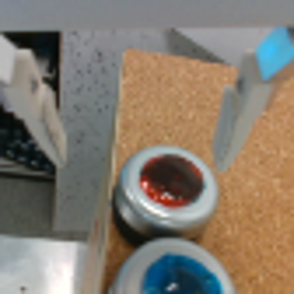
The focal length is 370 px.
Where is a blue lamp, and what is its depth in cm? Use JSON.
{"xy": [169, 278], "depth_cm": 18.9}
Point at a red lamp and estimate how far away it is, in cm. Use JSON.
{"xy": [169, 180], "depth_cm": 23.8}
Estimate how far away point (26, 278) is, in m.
0.636
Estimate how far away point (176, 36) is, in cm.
111.3
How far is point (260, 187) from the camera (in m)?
0.303
